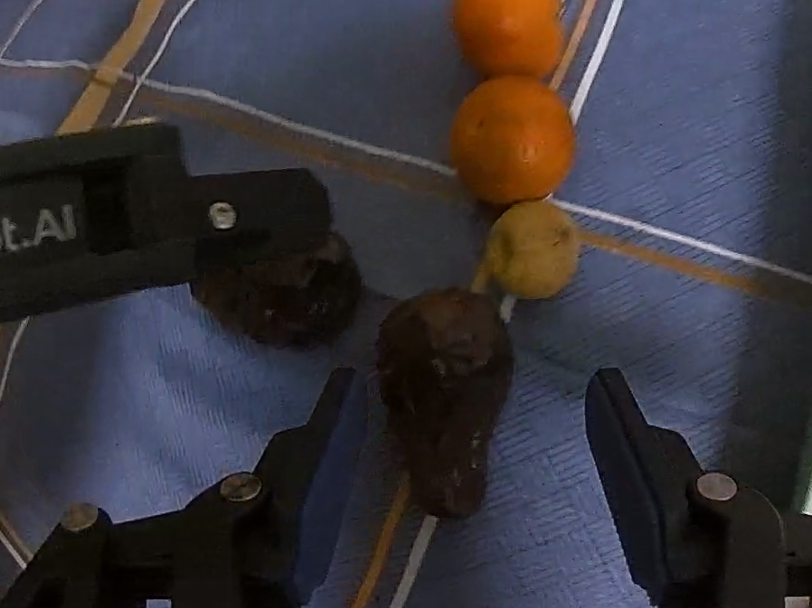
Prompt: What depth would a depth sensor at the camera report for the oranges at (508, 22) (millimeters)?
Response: around 152 mm

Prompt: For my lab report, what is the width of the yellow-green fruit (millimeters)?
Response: around 24 mm

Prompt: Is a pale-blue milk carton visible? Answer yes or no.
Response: no

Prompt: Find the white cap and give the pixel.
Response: not in the image

